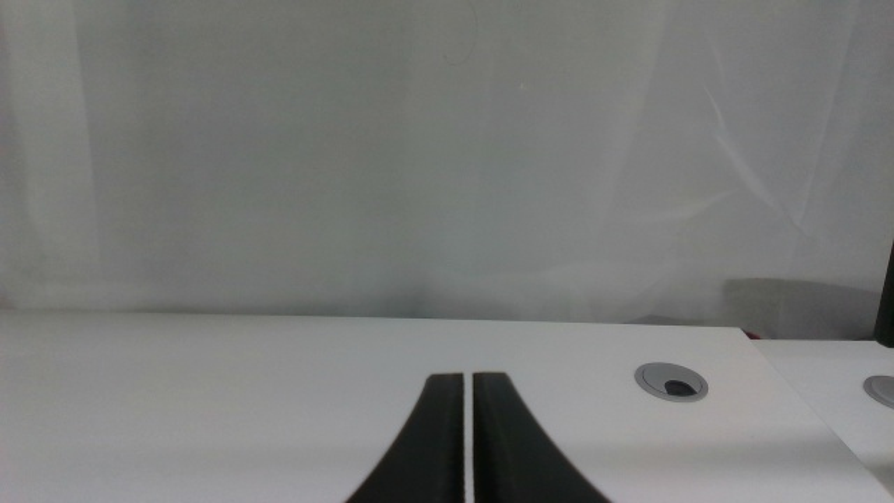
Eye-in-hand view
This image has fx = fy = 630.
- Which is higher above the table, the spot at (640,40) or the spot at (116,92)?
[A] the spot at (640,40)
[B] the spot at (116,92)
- A
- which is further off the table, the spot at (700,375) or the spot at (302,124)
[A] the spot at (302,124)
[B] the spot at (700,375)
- A
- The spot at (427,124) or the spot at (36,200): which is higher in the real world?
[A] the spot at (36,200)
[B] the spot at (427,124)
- B
